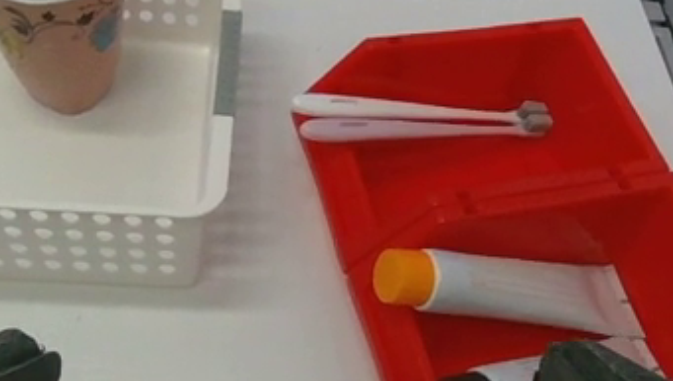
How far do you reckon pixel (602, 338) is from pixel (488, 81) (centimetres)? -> 17.2
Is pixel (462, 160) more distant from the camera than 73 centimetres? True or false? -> false
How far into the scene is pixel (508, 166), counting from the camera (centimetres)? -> 54.8
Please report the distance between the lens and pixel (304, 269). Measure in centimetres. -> 48.7
